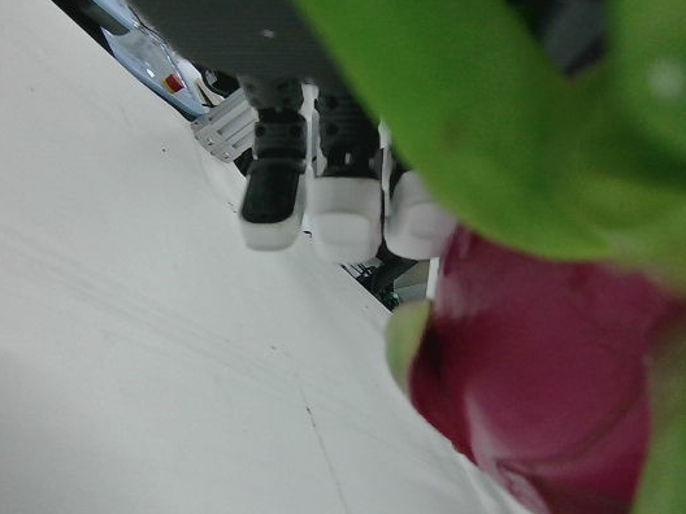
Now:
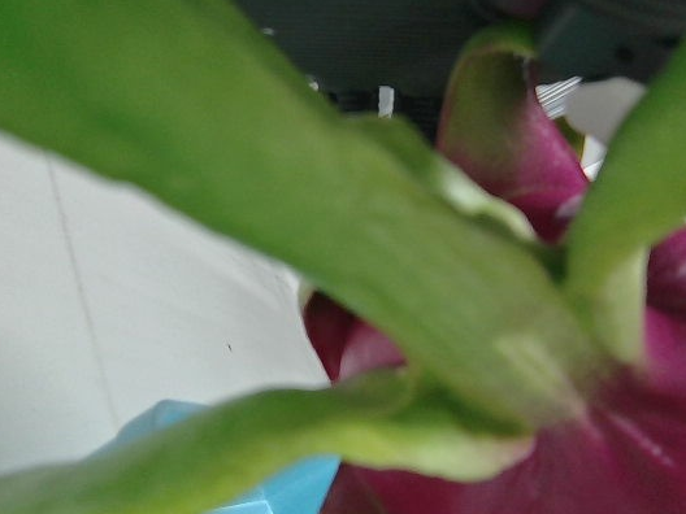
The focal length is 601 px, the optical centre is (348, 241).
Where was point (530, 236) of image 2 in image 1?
out of view
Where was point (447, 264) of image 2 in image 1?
out of view
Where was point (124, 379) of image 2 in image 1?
out of view
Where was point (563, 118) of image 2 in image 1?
out of view
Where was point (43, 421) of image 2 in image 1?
out of view
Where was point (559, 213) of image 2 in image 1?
out of view
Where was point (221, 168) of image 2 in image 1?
out of view
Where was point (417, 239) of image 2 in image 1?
out of view
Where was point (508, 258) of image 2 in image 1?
out of view
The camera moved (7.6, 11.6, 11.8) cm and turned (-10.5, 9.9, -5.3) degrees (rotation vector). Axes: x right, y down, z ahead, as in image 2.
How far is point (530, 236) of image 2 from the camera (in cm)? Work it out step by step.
In image 1: out of view, so can't triangulate
Depth ≈ 8.0 cm
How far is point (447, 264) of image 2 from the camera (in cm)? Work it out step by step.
In image 1: out of view, so can't triangulate
Depth ≈ 7.1 cm
